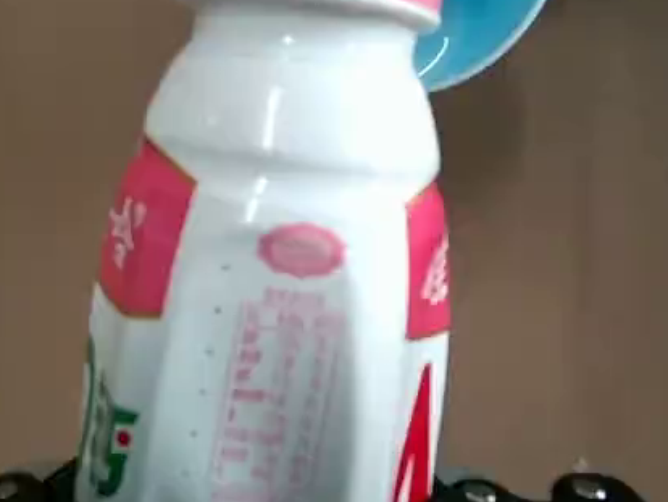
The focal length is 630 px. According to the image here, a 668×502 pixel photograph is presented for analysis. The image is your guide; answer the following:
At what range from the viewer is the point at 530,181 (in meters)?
0.227

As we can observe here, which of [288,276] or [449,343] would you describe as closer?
[288,276]

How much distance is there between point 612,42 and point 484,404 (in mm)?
136

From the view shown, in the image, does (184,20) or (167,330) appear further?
(184,20)

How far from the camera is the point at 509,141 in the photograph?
22.6 cm

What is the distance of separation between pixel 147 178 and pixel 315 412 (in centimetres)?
3.9

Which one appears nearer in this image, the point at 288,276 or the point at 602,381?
the point at 288,276

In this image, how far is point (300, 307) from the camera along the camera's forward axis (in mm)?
81

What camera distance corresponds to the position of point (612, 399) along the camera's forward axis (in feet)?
0.760

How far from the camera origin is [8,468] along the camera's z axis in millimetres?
246

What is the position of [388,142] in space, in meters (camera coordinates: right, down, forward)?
(0.007, -0.015, 0.085)

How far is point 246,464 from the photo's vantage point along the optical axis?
3.29 inches

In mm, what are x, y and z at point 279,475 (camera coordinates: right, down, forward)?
(-7, 30, 84)

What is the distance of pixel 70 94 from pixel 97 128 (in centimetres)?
1.7

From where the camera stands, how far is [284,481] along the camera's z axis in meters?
0.085

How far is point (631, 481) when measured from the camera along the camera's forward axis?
0.767 ft

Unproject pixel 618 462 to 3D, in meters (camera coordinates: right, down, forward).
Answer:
(0.101, 0.075, 0.233)

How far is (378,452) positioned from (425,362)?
0.047 ft

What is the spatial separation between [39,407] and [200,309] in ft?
0.651

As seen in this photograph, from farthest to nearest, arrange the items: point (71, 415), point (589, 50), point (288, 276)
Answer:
point (71, 415), point (589, 50), point (288, 276)

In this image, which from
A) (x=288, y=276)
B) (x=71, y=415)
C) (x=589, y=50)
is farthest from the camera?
(x=71, y=415)

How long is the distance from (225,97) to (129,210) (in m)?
0.020

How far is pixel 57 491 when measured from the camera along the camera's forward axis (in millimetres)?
95
